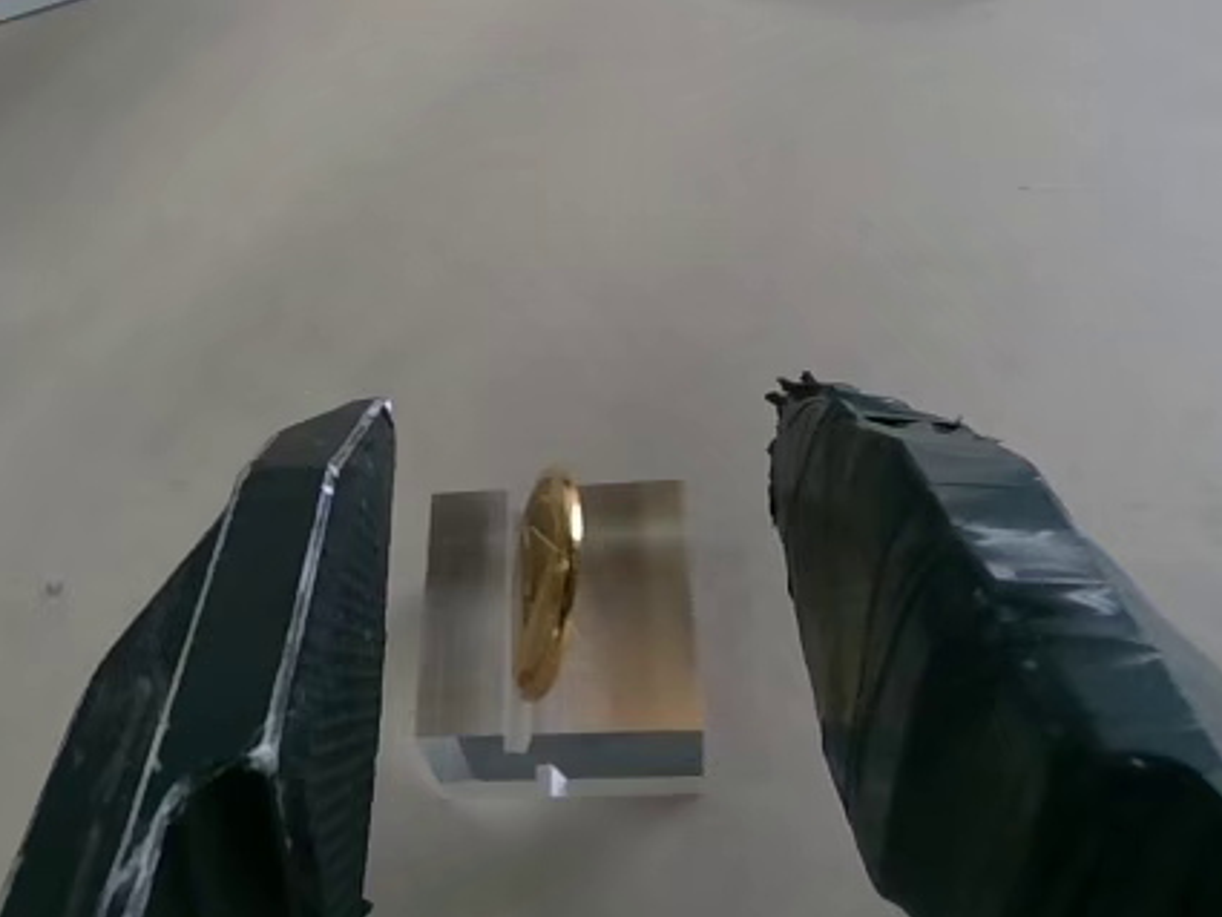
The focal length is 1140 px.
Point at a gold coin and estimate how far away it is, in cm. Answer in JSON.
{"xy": [556, 513], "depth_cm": 12.1}
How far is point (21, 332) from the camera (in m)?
0.182
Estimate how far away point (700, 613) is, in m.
0.134
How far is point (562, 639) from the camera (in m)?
0.114
